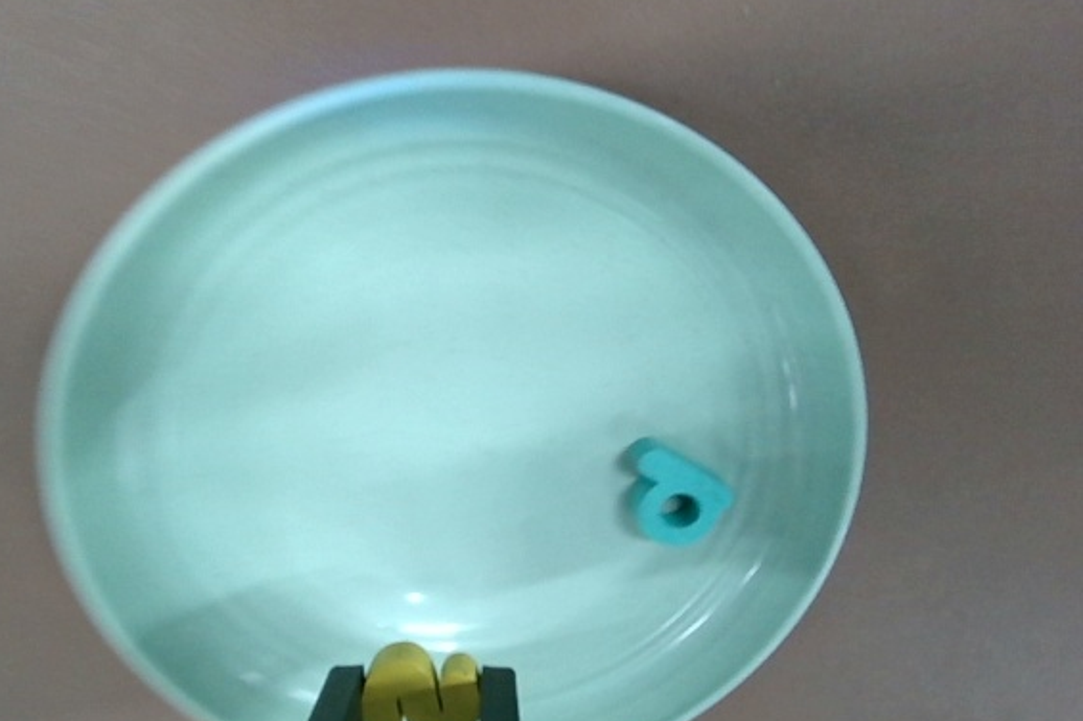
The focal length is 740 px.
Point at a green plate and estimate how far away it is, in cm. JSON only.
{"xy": [238, 361], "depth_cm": 18.3}
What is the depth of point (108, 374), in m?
0.170
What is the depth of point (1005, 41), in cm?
16.6
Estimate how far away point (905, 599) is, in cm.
23.7
